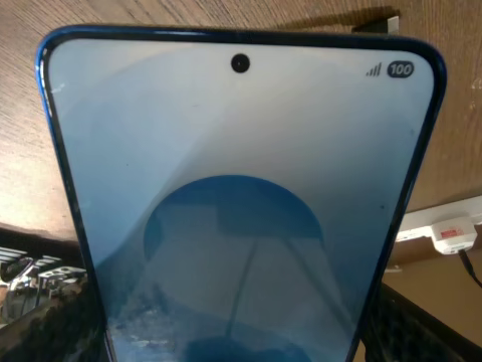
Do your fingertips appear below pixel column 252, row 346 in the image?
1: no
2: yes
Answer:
1
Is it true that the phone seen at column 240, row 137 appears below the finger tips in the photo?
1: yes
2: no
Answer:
2
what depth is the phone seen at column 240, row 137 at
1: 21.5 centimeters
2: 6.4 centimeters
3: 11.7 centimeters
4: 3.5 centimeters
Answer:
2
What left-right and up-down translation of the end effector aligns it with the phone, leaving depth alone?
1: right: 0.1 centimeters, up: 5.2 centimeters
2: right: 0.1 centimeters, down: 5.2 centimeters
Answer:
1
